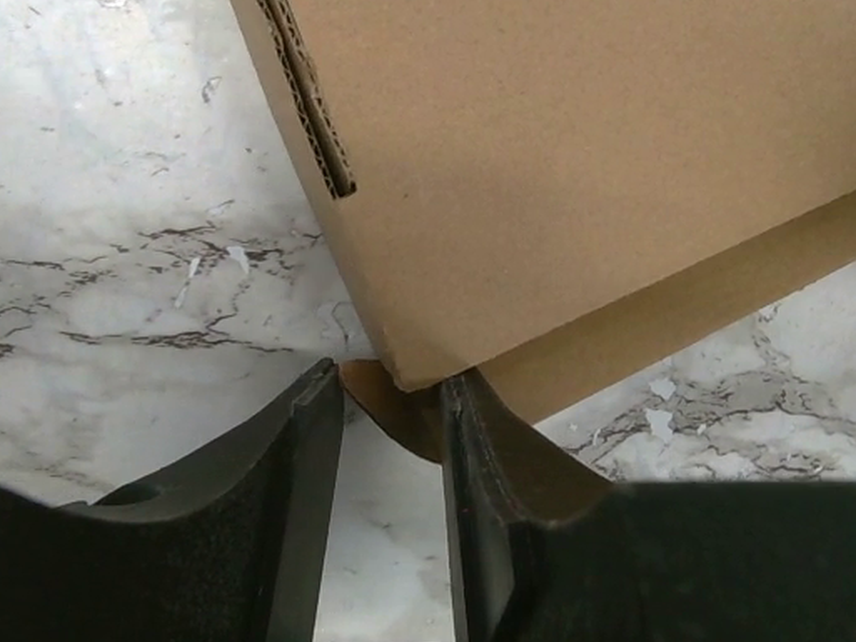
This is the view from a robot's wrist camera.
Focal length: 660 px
lateral offset of the box at <591, 115> from the gripper fingers? Give it in inches. Format: JSON Use signs: + is left. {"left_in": -1.6}
how much further does the gripper need to advance to be level with the box at <591, 115>
Give it in inches. Format: JSON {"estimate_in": 1.0}
